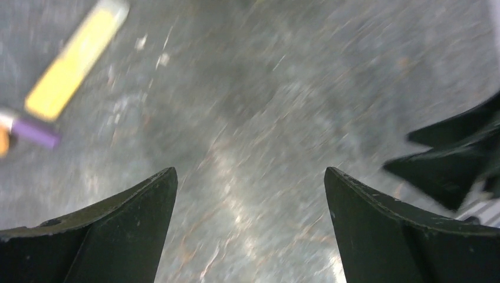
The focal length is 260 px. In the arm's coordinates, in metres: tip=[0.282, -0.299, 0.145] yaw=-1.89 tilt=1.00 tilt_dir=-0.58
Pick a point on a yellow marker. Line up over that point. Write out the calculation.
Yellow marker: pixel (61, 79)
Spot straight below the gripper: (206, 167)
Gap right in the image ≈ -0.123 m
Gap up in the image ≈ 0.074 m
Image right, in the arm's axes = (cos(yaw), sin(yaw)) = (cos(-1.89), sin(-1.89)) = (-0.314, -0.949)
Image up, in the arm's axes = (-sin(yaw), cos(yaw)) = (0.949, -0.314)
Move = gap right · image right + gap up · image up = -0.123 · (-0.314, -0.949) + 0.074 · (0.949, -0.314) = (0.109, 0.093) m
Target = tip + move = (0.282, -0.299) + (0.109, 0.093) = (0.391, -0.206) m
Length of the move = √(0.109² + 0.093²) = 0.143 m
Lined up already (within 0.02 m)? 0.143 ≥ 0.02, so no
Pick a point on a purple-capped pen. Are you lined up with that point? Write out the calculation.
Purple-capped pen: pixel (25, 128)
Spot straight below the gripper: (206, 167)
Gap right in the image ≈ -0.148 m
Gap up in the image ≈ 0.033 m
Image right, in the arm's axes = (cos(yaw), sin(yaw)) = (cos(-1.89), sin(-1.89)) = (-0.314, -0.949)
Image up, in the arm's axes = (-sin(yaw), cos(yaw)) = (0.949, -0.314)
Move = gap right · image right + gap up · image up = -0.148 · (-0.314, -0.949) + 0.033 · (0.949, -0.314) = (0.078, 0.130) m
Target = tip + move = (0.282, -0.299) + (0.078, 0.130) = (0.360, -0.169) m
Length of the move = √(0.078² + 0.130²) = 0.152 m
Lined up (within 0.02 m)? 0.152 ≥ 0.02, so no
